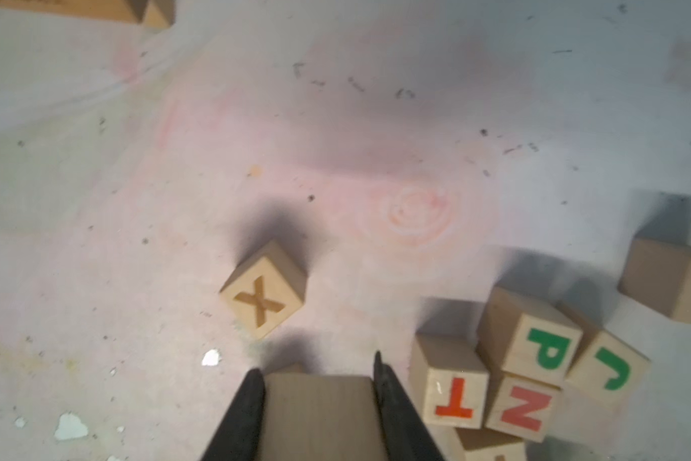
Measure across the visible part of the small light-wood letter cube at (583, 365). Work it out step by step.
Real size ≈ 2.9 cm
Endpoints: (571, 384), (607, 332)
Size in pixels = √((607 - 571)² + (384 - 332)²) = 63 px
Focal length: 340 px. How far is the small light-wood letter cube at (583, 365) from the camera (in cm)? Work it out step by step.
Depth = focal length × real size / size in pixels = 340 × 2.9 / 63 = 15.7 cm
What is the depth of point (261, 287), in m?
0.160
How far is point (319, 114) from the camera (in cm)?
17.8
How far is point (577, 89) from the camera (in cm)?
17.2
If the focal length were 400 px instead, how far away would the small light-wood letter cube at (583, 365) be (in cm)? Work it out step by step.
Depth = focal length × real size / size in pixels = 400 × 2.9 / 63 = 18.4 cm
